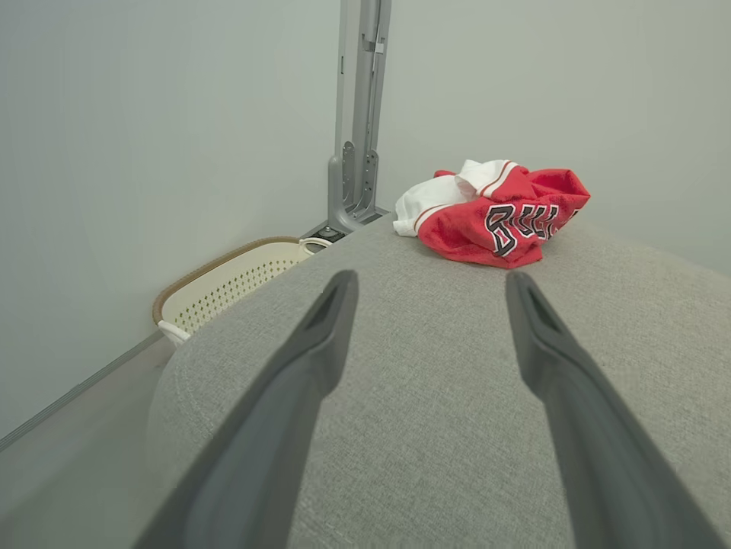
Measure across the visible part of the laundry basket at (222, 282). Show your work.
True size ~ 27.2 cm
Opposite edges: (157, 326), (292, 237)
Size in pixels = sqrt((292 - 157)**2 + (326 - 237)**2) = 162 px
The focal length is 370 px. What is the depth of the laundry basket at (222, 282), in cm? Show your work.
Distance = focal length * true size / size in pixels = 370 * 27.2 / 162 = 62.1 cm
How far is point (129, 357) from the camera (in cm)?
55.2
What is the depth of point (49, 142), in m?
0.364
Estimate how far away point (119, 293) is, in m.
0.499
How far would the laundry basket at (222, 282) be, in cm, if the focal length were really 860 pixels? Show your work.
Distance = focal length * true size / size in pixels = 860 * 27.2 / 162 = 144.4 cm
